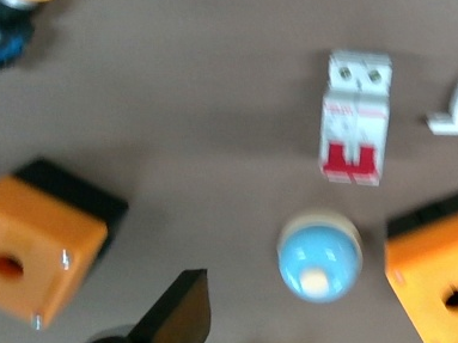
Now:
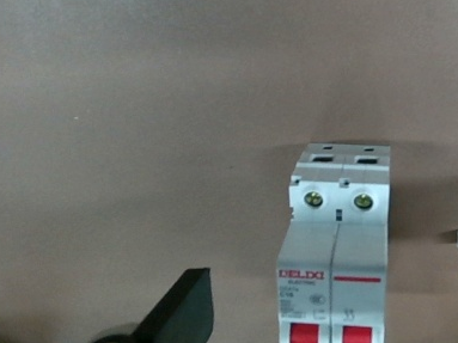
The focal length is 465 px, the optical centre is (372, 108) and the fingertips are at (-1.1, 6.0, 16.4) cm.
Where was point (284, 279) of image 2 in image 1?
[328, 111]
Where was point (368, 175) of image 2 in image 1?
[378, 61]
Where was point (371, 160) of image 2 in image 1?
[378, 58]
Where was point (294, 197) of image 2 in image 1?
[333, 72]
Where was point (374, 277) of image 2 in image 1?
[381, 113]
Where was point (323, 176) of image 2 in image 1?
[350, 59]
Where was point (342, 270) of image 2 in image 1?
[363, 105]
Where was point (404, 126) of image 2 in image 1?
[398, 42]
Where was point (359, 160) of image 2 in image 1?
[370, 58]
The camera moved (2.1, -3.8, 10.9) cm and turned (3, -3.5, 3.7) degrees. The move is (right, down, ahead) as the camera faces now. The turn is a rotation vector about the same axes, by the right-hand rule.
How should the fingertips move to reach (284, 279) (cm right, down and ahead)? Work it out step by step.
Match in image 1: (328, 111)
Lens distortion: small
Without the rotation = (328, 111) rotated by (-3, 3.5, -3.7) degrees = (358, 137)
Disparity in y = 137 - 279 = -142 px
Pixels from centre = 137 - 108 = 29 px
Depth = (focal length * move down - pixels from centre * move ahead) / disparity = (465 * (-3.8) - 29 * 10.9) / (-142) = (-1767 - 316.1) / (-142) = -2083.1 / (-142) = 14.7 cm
Right of the camera = (x - centre x) * depth / focal length = (284 - 372) * 14.7 / 465 = -2.8 cm
Down from the camera = (y - centre y) * depth / focal length = (279 - 108) * 14.7 / 465 = 5.4 cm
Offset = (right, down, depth) - fingertips = (-2.8, 5.4, 14.7) - (-1.1, 6.0, 16.4) = (-1.7, -0.6, -1.7) cm
Would the fingertips close on that exact spot? yes
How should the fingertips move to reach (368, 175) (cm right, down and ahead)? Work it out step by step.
Match in image 1: (378, 61)
Lens distortion: small
Without the rotation = (378, 61) rotated by (-3, 3.5, -3.7) degrees = (404, 84)
Disparity in y = 84 - 175 = -91 px
Pixels from centre = 84 - 108 = -24 px
Depth = (focal length * move down - pixels from centre * move ahead) / disparity = (465 * (-3.8) - (-24) * 10.9) / (-91) = (-1767 - (-261.6)) / (-91) = -1505.4 / (-91) = 16.5 cm
Right of the camera = (x - centre x) * depth / focal length = (368 - 372) * 16.5 / 465 = -0.1 cm
Down from the camera = (y - centre y) * depth / focal length = (175 - 108) * 16.5 / 465 = 2.4 cm
Offset = (right, down, depth) - fingertips = (-0.1, 2.4, 16.5) - (-1.1, 6.0, 16.4) = (1.0, -3.6, 0.1) cm
Would the fingertips close on that exact spot? no
